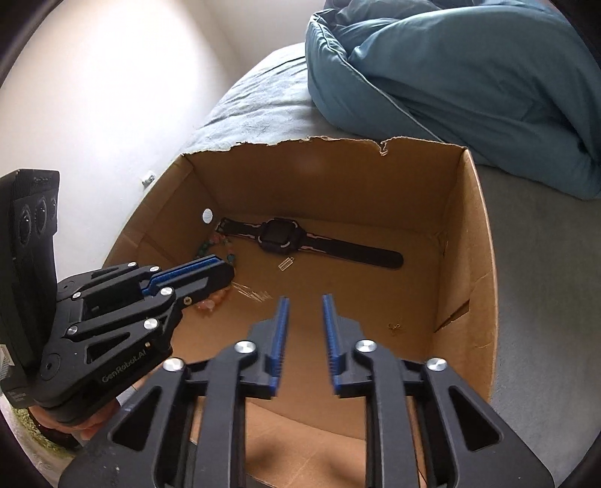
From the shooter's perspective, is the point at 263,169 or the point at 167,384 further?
the point at 263,169

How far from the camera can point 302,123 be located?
1.348ft

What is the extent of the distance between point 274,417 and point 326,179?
0.224 meters

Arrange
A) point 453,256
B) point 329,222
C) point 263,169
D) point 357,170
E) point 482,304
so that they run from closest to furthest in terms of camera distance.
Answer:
1. point 482,304
2. point 453,256
3. point 357,170
4. point 263,169
5. point 329,222

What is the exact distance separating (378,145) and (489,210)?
18.0 centimetres

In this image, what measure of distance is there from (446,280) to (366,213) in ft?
0.339

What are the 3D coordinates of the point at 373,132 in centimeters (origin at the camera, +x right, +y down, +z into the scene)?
(10.0, -17.0, 30.3)

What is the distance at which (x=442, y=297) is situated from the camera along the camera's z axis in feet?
0.549

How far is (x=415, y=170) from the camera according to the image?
0.163m

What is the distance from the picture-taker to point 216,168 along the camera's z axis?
240 millimetres

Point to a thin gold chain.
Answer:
[251,292]

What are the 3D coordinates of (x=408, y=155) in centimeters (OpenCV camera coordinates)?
(7.8, -7.0, 15.4)

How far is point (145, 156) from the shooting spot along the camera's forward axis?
100.0cm

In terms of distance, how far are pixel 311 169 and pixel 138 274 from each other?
166mm

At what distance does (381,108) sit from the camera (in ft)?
0.858

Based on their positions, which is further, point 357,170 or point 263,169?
point 263,169

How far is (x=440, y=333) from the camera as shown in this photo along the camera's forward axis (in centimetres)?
14.5

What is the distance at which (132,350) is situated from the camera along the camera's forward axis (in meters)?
0.068
